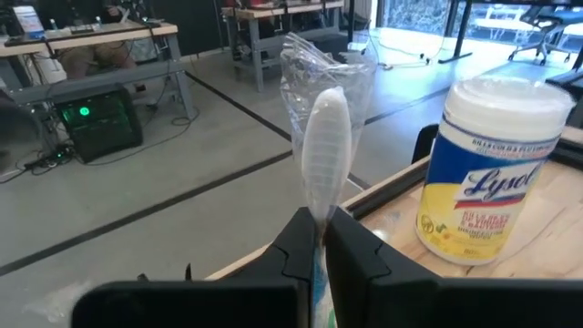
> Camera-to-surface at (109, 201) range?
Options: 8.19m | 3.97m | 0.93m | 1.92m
1.92m
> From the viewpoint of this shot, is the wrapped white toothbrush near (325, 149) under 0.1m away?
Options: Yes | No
Yes
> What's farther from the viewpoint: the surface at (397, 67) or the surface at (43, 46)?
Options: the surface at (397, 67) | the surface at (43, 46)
the surface at (397, 67)
